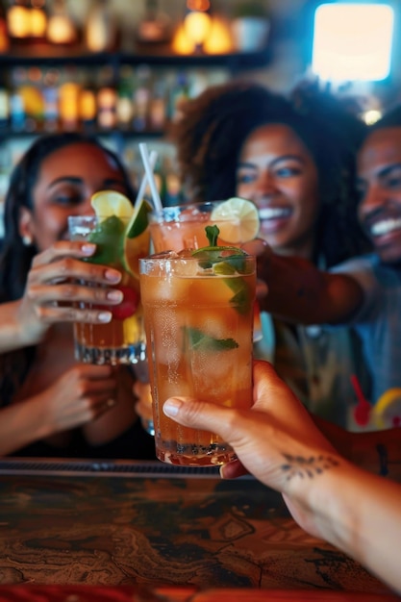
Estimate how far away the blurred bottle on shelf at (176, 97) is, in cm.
419.9
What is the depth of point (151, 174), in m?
1.173
